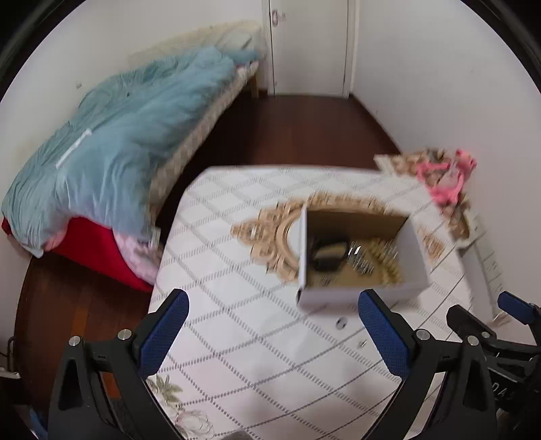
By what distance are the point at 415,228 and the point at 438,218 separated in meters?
0.186

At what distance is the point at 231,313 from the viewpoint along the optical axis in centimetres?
27.4

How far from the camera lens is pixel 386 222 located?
295 mm

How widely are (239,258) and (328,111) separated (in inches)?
73.90

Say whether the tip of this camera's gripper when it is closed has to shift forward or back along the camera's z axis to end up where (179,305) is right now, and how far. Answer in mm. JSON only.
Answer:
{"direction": "back", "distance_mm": 32}

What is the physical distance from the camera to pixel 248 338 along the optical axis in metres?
0.252

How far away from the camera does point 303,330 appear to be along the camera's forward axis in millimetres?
256

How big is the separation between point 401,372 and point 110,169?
48.8 centimetres

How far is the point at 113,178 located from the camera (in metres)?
0.313

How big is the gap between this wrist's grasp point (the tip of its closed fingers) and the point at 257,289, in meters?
0.174

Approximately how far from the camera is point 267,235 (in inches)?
13.80

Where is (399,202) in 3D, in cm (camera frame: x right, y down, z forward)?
(27.4, -5.8, 38.3)

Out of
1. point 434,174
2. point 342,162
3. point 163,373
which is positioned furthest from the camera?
point 342,162

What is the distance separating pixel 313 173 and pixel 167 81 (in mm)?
1237

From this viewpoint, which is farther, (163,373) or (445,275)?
(445,275)

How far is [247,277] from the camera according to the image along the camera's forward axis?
0.307 m

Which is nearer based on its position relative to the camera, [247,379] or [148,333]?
[148,333]

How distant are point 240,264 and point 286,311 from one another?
0.102 metres

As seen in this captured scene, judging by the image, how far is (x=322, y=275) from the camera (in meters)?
0.301

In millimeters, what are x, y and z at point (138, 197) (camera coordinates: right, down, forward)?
(-268, -64, 351)

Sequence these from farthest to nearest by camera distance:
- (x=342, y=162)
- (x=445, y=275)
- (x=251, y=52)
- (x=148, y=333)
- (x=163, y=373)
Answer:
(x=251, y=52), (x=342, y=162), (x=445, y=275), (x=163, y=373), (x=148, y=333)

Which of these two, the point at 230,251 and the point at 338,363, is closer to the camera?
the point at 338,363

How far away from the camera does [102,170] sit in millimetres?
305

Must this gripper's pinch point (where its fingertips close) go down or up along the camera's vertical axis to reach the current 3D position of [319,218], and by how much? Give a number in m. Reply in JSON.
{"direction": "up", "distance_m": 0.052}

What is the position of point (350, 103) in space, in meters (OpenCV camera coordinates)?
(0.867, -1.392, 1.864)

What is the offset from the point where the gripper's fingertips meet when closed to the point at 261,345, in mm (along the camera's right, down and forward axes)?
(-13, 119, 116)

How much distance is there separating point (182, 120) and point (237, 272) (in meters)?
0.495
